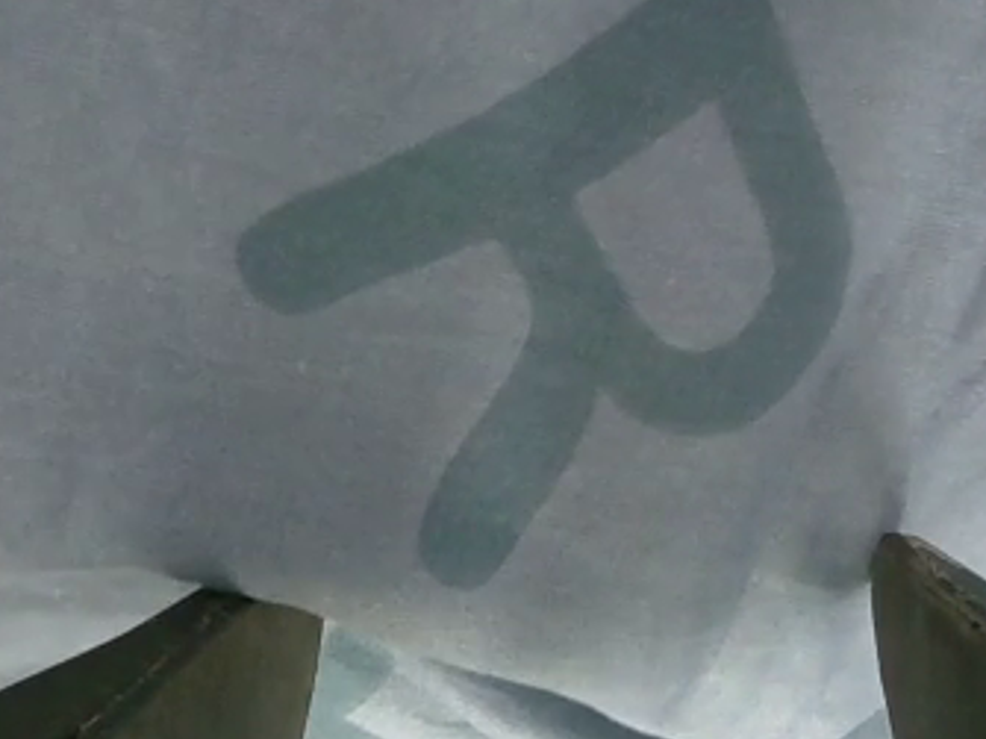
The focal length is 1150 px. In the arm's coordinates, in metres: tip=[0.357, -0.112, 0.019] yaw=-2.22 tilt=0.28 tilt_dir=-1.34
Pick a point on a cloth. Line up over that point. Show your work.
Cloth: pixel (475, 186)
Spot straight below the gripper: (593, 565)
Offset right in the image ≈ -0.011 m
Offset up in the image ≈ 0.054 m
Image right, in the arm's axes = (cos(yaw), sin(yaw)) = (cos(-2.22), sin(-2.22)) = (-0.605, -0.797)
Image up, in the arm's axes = (-sin(yaw), cos(yaw)) = (0.797, -0.605)
Move = offset right * image right + offset up * image up = -0.011 * (-0.605, -0.797) + 0.054 * (0.797, -0.605) = (0.050, -0.024) m
New position = tip + move = (0.357, -0.112) + (0.050, -0.024) = (0.407, -0.136) m
Length of the move = sqrt(0.050^2 + (-0.024)^2) = 0.055 m
Lined up before moving (within 0.02 m)? 0.055 >= 0.02, so no
